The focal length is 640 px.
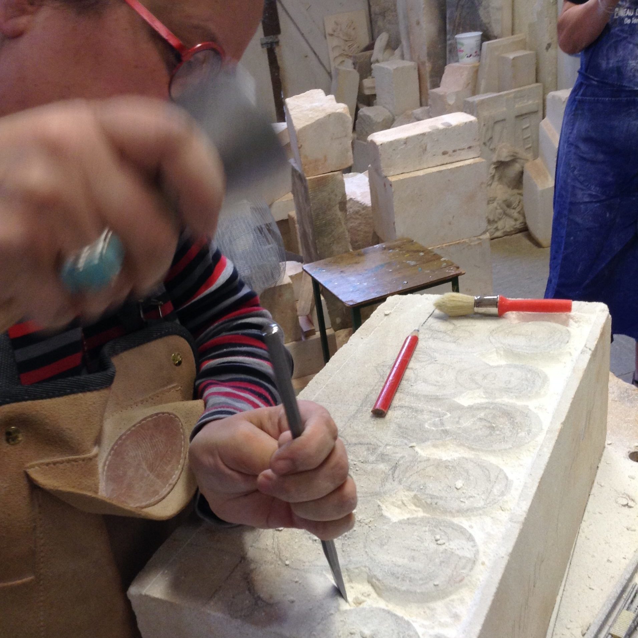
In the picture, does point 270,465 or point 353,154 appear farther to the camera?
point 353,154

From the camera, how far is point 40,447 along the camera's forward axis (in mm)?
713

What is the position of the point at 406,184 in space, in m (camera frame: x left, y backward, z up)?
(-0.39, -2.87, 0.60)

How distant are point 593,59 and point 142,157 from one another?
185cm

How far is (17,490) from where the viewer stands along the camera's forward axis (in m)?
0.70

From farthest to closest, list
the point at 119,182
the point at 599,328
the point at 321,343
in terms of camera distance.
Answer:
1. the point at 321,343
2. the point at 599,328
3. the point at 119,182

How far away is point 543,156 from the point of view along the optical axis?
433cm

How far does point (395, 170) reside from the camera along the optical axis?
2.91 metres

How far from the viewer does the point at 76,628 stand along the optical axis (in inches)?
30.4

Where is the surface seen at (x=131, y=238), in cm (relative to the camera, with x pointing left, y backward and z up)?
(11, -36, 5)

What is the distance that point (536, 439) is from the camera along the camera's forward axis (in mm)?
953

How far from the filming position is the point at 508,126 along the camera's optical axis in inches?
173

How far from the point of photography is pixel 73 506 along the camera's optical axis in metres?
0.74

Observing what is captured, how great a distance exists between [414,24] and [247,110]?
545 centimetres

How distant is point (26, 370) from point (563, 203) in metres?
1.77

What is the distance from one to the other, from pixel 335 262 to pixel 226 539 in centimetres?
185

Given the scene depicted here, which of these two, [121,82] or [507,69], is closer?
[121,82]

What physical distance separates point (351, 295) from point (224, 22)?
5.91 feet

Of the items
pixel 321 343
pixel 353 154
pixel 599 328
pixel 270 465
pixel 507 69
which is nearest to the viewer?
pixel 270 465

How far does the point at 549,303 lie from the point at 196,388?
723 mm

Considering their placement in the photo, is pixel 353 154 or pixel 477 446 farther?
pixel 353 154

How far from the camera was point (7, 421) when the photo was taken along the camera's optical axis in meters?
0.69

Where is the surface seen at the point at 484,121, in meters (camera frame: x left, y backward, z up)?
(-1.11, -4.33, 1.33)
